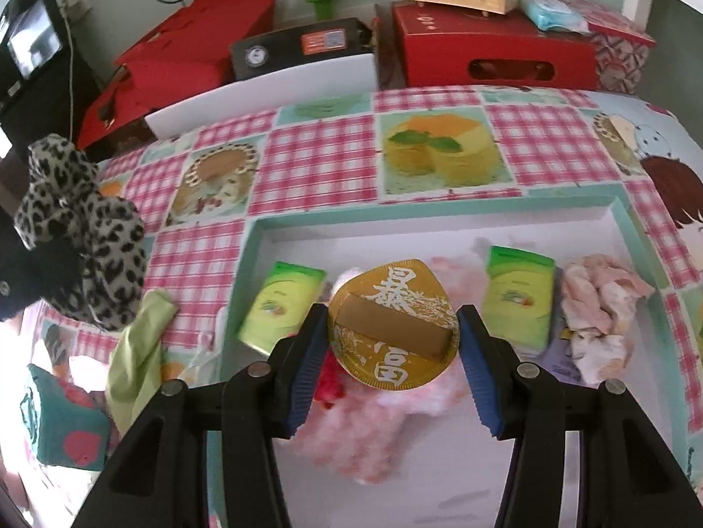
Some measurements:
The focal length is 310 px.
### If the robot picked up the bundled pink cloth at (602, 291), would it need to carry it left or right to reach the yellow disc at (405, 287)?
left

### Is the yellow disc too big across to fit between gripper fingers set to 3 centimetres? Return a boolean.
True

